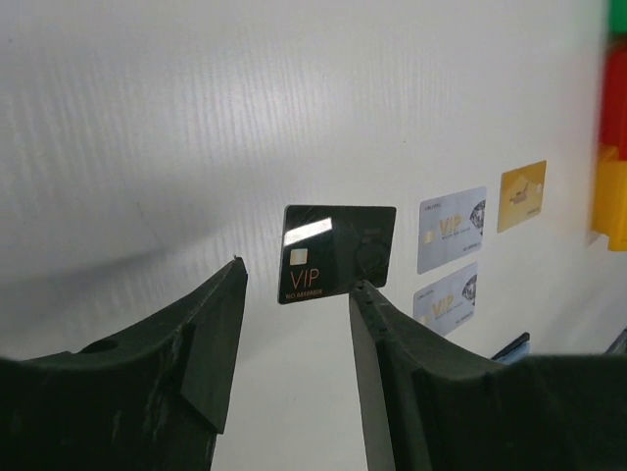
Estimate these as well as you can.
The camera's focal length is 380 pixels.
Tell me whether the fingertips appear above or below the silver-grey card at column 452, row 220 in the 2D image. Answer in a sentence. In the 2D image, the fingertips are below the silver-grey card at column 452, row 220.
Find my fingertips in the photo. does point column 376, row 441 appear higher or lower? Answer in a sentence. Point column 376, row 441 is lower in the photo.
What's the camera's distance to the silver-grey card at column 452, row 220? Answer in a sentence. Looking through the camera, the silver-grey card at column 452, row 220 is about 289 mm away.
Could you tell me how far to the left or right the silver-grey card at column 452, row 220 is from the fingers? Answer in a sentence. Centering the tool tip on the silver-grey card at column 452, row 220 calls for a sideways translation of 109 mm to the right.
